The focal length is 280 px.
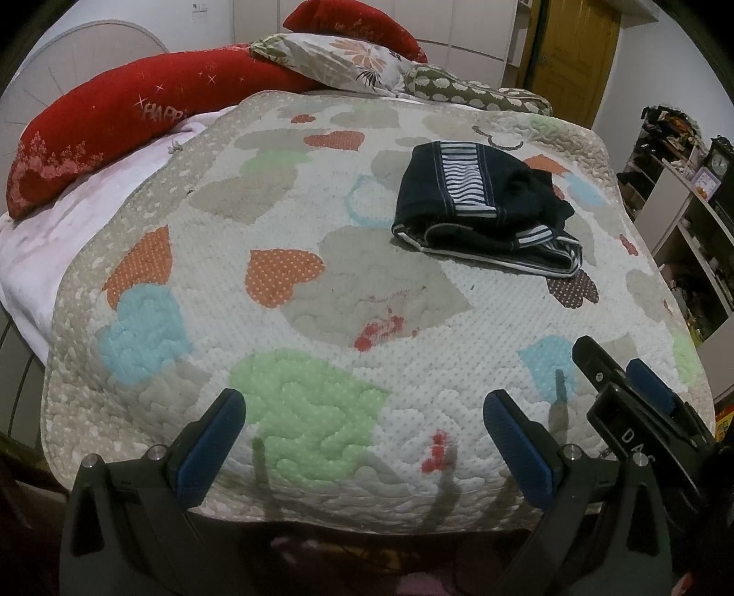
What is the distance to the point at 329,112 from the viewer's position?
43.4cm

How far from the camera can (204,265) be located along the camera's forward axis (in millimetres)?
198

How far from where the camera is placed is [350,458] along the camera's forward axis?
14.0 centimetres

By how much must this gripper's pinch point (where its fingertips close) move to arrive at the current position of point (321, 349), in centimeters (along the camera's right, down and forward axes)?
(-2.5, -1.0, 3.5)

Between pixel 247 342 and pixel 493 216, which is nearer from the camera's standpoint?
pixel 247 342

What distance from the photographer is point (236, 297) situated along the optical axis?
0.18 metres

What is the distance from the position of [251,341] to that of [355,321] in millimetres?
67

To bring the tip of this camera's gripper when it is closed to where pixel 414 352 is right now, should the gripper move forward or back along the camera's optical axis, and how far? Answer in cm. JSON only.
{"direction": "forward", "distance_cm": 3.7}

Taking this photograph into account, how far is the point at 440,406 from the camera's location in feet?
0.49

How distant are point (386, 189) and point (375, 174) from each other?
0.03 meters

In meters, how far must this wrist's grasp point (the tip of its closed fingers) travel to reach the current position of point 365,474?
0.06

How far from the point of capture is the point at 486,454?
0.458ft

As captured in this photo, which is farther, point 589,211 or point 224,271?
point 589,211

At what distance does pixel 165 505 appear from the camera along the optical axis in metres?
0.04

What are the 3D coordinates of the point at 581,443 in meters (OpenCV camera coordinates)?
(0.150, 0.093, 0.135)

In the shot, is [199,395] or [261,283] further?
[261,283]

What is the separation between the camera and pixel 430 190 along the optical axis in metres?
0.22

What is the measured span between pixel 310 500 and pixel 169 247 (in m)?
0.23

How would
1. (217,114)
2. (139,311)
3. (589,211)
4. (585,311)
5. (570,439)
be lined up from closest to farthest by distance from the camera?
(570,439) → (139,311) → (585,311) → (589,211) → (217,114)

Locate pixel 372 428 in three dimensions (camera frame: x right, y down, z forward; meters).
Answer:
(0.004, 0.066, 0.146)

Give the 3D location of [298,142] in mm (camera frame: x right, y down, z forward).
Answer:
(-96, -241, 352)

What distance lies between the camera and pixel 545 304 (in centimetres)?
19.3

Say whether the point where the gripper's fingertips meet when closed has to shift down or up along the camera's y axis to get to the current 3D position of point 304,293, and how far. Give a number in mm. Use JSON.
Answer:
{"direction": "up", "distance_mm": 45}

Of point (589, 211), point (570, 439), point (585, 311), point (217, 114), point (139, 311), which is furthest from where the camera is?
point (217, 114)

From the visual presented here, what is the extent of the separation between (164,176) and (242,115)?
0.25 m

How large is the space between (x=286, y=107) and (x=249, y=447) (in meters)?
0.60

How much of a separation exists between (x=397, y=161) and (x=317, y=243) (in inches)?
6.93
